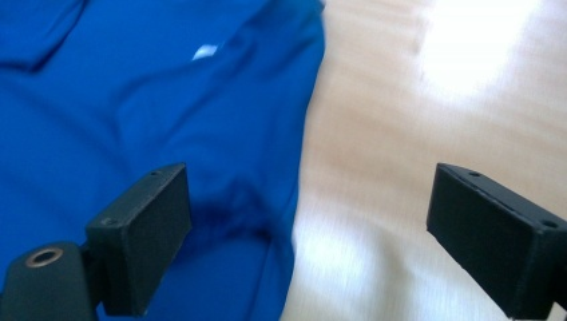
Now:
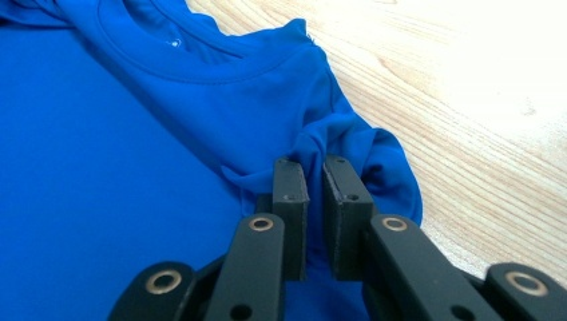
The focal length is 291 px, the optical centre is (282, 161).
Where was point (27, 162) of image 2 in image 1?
[26, 120]
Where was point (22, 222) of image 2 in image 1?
[29, 162]
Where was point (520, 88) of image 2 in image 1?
[410, 36]
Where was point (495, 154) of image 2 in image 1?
[393, 77]
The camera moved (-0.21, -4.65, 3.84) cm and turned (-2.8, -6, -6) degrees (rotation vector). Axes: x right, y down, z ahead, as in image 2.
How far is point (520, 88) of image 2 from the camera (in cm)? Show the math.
In image 1: (410, 36)
Lens distortion: small
Corrected for the turn = (410, 36) rotated by (2.8, 6, 6) degrees = (466, 28)
Parallax in y = 28 − 88 = -60 px
Pixels from centre = 28 − 161 = -133 px
Depth = (focal length × move down − pixels from centre × move ahead) ÷ parallax = (291 × (-4.65) − (-133) × 3.84) ÷ (-60) = (-1353.15 − (-510.72)) ÷ (-60) = -842.43 ÷ (-60) = 14.0 cm
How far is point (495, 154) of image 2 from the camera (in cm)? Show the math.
In image 1: (393, 77)
Lens distortion: small
Corrected for the turn = (393, 77) rotated by (2.8, 6, 6) degrees = (441, 71)
Parallax in y = 71 − 154 = -83 px
Pixels from centre = 71 − 161 = -90 px
Depth = (focal length × move down − pixels from centre × move ahead) ÷ parallax = (291 × (-4.65) − (-90) × 3.84) ÷ (-83) = (-1353.15 − (-345.6)) ÷ (-83) = -1007.55 ÷ (-83) = 12.1 cm
